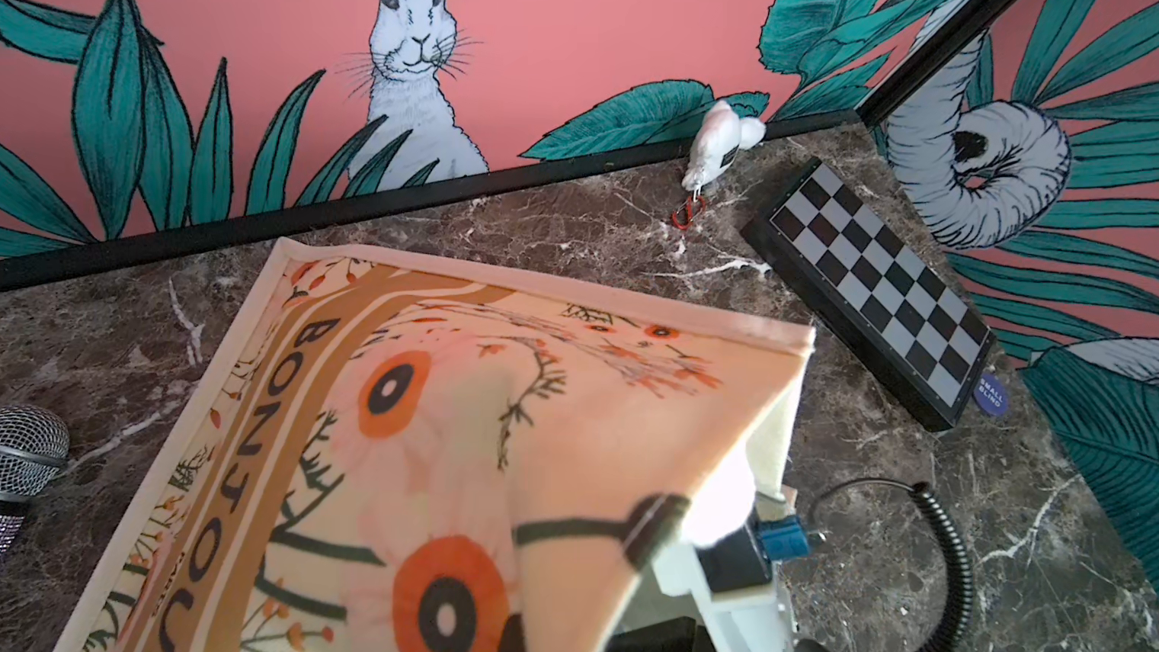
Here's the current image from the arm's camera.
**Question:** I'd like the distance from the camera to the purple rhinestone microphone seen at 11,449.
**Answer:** ~12 inches

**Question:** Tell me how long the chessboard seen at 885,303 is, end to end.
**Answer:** ~11 inches

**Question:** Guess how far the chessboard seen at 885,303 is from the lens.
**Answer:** ~22 inches

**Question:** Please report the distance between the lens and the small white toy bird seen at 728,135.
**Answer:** ~21 inches

